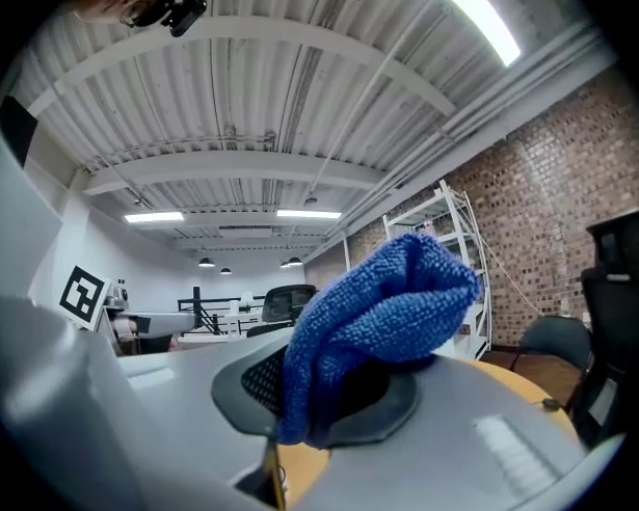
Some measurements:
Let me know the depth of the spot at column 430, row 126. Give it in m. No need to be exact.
Maybe 1.44 m.

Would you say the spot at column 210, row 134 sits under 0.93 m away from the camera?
no

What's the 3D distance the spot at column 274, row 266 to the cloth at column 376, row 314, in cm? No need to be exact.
~462 cm

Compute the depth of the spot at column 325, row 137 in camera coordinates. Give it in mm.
Maybe 1729 mm.

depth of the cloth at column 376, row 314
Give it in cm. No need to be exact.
The depth is 6 cm.

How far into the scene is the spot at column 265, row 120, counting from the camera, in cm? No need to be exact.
I'd estimate 137 cm.

